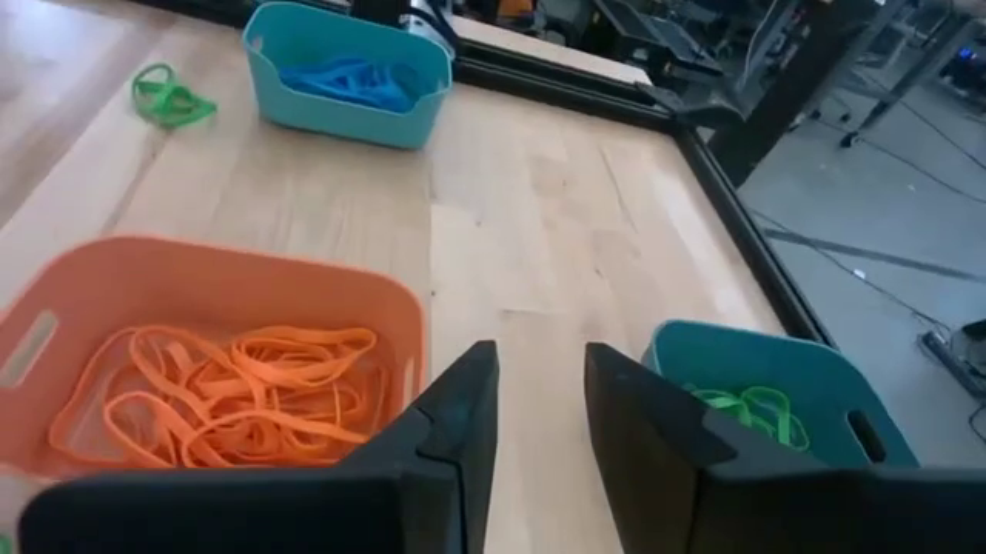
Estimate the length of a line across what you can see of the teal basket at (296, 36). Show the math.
True size ≈ 14.0 cm
Edge pixels: (246, 53), (440, 101)
Size in the image = √((440 - 246)² + (101 - 53)²) = 200 px
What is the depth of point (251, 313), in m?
0.248
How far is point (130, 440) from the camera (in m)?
0.192
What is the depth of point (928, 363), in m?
1.922
